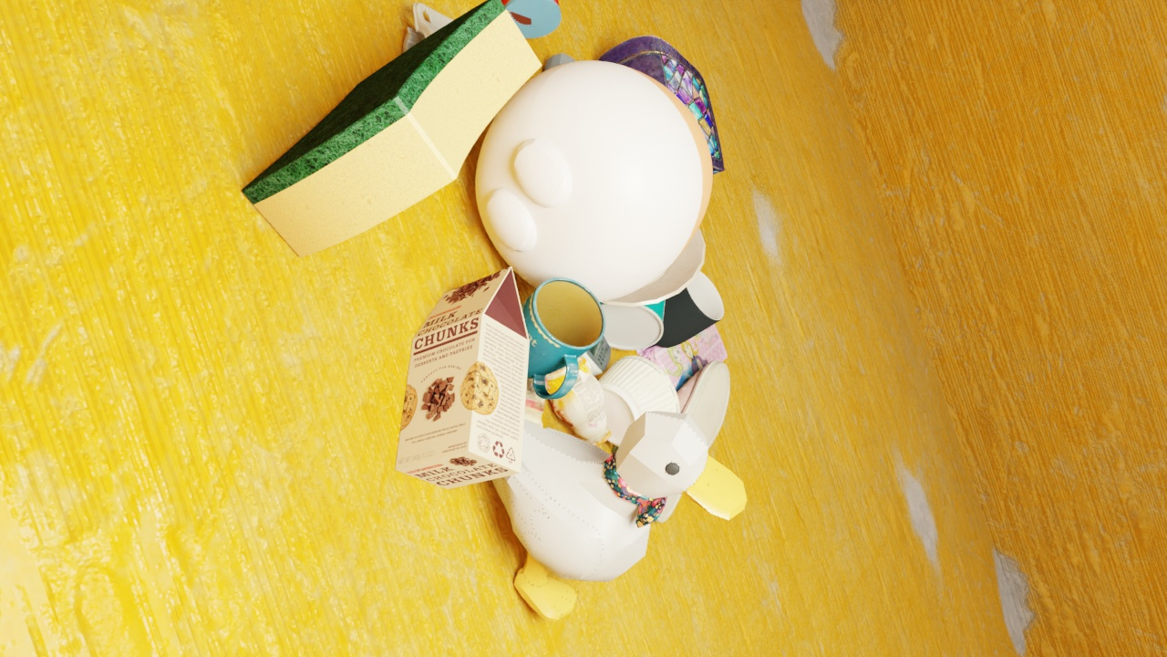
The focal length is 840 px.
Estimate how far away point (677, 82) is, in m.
1.238
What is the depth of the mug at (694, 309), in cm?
119.7
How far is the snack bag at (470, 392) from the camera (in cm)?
81.9
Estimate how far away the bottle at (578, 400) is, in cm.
99.0
